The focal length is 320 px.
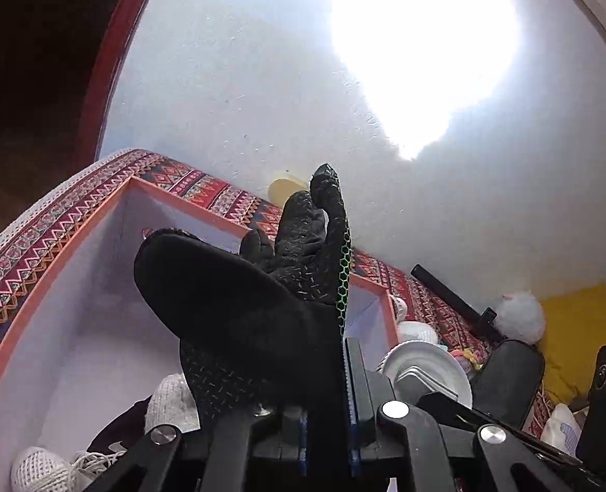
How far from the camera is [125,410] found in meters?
0.224

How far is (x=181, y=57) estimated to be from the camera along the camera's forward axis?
0.544 meters

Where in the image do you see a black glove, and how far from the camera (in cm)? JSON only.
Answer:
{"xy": [261, 316], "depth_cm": 10.6}

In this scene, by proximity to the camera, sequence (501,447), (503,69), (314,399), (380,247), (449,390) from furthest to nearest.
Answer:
(380,247) → (503,69) → (449,390) → (314,399) → (501,447)

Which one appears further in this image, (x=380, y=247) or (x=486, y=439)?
(x=380, y=247)

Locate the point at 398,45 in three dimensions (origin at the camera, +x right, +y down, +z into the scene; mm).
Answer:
(174, -384, 503)

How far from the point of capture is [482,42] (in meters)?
0.465

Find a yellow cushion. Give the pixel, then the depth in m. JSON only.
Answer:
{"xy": [578, 327], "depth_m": 0.666}

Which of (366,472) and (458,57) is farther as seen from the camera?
(458,57)

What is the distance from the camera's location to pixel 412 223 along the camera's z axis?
69.7cm

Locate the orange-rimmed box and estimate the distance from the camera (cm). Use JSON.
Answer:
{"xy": [65, 286], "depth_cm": 18.6}

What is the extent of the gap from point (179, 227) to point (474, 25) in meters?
0.631

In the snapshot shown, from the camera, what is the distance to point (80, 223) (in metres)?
0.350

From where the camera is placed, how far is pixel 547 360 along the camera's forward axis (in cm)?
67.9

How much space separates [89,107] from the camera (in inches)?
23.42

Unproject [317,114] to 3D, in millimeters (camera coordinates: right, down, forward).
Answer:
(25, -261, 594)

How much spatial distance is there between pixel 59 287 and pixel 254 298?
172 millimetres

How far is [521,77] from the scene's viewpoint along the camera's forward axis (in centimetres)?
48.5

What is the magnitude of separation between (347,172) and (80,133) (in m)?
0.675

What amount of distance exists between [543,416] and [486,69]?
81.7 centimetres

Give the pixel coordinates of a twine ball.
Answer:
(39, 480)
